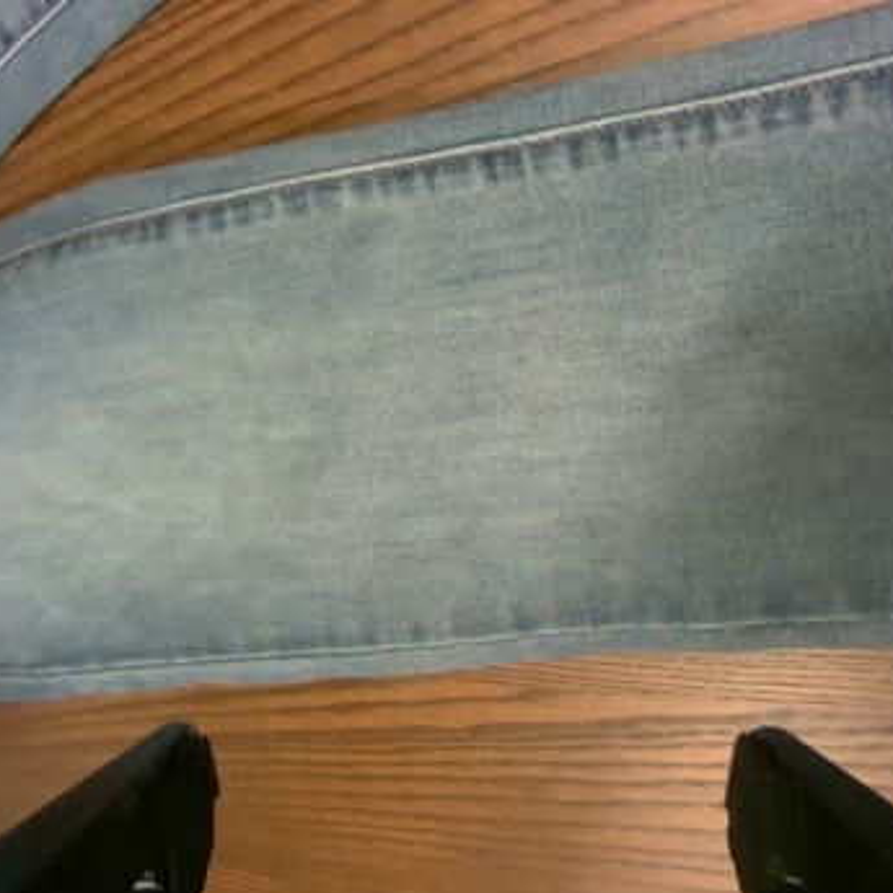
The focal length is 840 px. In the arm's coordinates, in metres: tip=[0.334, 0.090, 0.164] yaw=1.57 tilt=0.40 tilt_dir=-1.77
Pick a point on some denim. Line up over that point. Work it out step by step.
Denim: at (754, 345)
Where the gripper would land: (702, 392)
Offset right in the picture ~ 0.013 m
Offset up in the picture ~ 0.015 m
Picture right, in the arm's axes = (cos(yaw), sin(yaw)) = (cos(1.57), sin(1.57)) = (0.001, 1.000)
Picture up, in the arm's axes = (-sin(yaw), cos(yaw)) = (-1.000, 0.001)
Move = offset right * picture right + offset up * picture up = 0.013 * (0.001, 1.000) + 0.015 * (-1.000, 0.001) = (-0.015, 0.013) m
New position = tip + move = (0.334, 0.090) + (-0.015, 0.013) = (0.319, 0.103) m
Length of the move = sqrt((-0.015)**2 + 0.013**2) = 0.01985 m
Already lined up (within 0.02 m)? 0.01985 < 0.02, so yes
